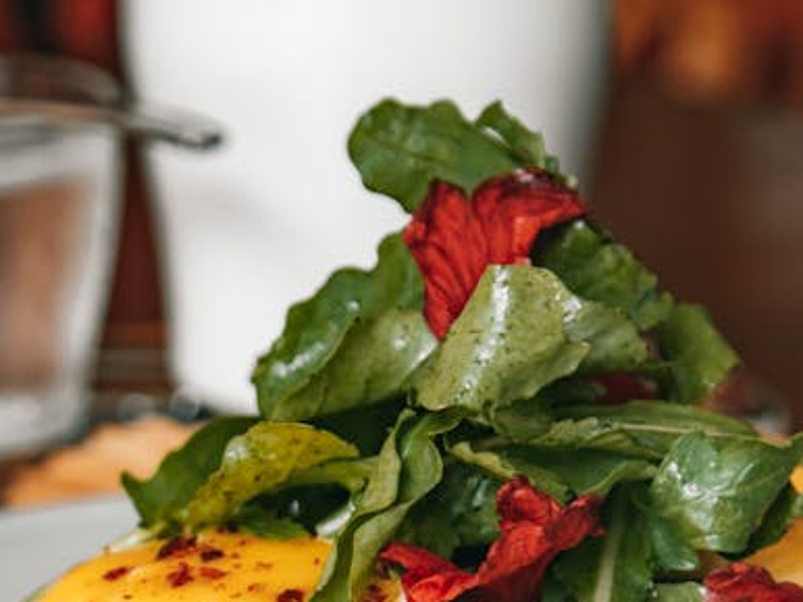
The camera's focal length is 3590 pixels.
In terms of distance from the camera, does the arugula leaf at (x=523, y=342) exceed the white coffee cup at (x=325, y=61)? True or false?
False.

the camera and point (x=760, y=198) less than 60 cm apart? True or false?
False.

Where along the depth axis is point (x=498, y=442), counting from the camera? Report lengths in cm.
48.2

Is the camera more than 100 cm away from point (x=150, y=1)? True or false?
False.

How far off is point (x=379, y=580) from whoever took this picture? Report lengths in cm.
47.1

